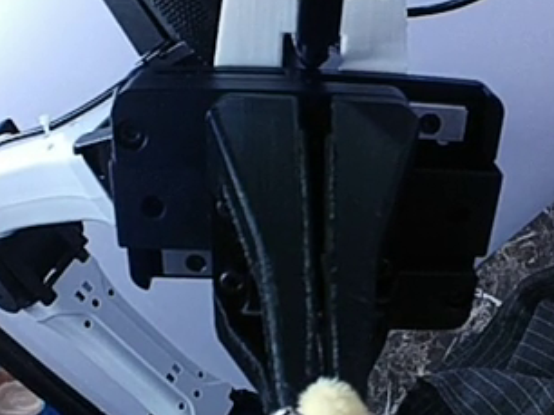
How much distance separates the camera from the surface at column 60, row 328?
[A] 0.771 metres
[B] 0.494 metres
[B] 0.494 metres
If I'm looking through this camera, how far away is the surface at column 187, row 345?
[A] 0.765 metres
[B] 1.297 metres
[A] 0.765 metres
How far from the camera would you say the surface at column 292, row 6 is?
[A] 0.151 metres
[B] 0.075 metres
[A] 0.151 metres
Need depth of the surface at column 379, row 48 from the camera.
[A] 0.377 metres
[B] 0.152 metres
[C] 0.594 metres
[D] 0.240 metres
[B] 0.152 metres
